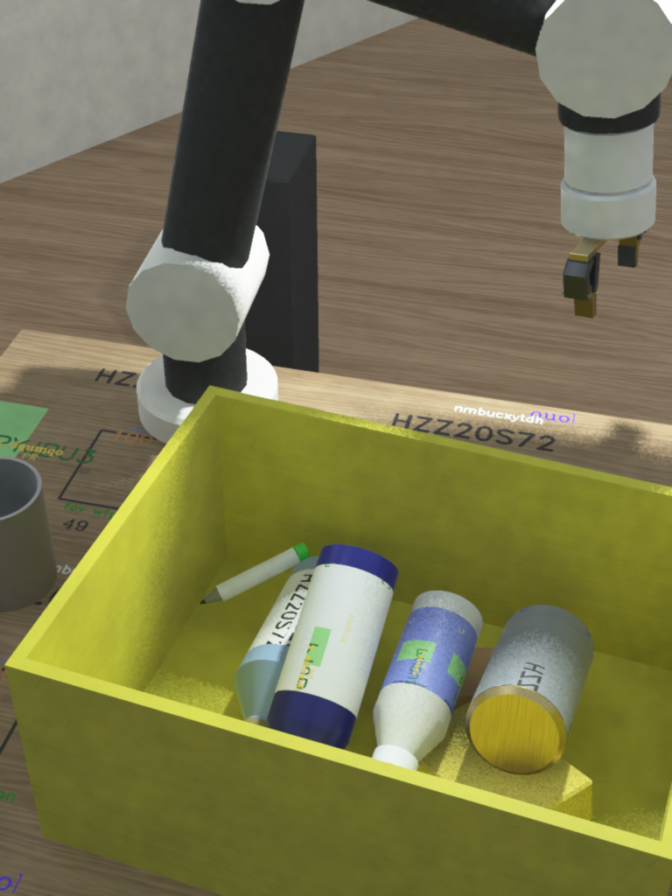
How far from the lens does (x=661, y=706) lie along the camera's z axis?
1026mm

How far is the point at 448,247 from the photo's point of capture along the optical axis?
3255 mm

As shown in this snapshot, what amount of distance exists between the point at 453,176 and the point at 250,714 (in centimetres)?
272.8

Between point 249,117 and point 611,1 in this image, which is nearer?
point 611,1

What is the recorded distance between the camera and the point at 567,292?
3.554 ft

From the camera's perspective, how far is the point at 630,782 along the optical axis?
3.191 feet

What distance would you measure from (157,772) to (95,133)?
9.900ft

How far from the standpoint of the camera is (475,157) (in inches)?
141.78

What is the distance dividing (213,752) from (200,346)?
0.468m

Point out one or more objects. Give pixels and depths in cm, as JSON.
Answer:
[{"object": "can", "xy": [530, 690], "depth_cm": 88.3}]

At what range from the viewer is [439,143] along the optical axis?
144.37 inches

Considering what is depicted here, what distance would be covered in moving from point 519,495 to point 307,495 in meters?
0.170

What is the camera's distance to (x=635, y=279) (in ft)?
10.311

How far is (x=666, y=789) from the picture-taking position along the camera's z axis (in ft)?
3.176

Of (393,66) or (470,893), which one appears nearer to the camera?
(470,893)

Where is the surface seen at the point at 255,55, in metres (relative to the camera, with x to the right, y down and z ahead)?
(-0.060, -0.293, 1.043)

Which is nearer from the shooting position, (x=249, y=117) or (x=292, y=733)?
(x=292, y=733)

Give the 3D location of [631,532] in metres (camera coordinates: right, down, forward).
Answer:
(0.208, 0.060, 0.986)
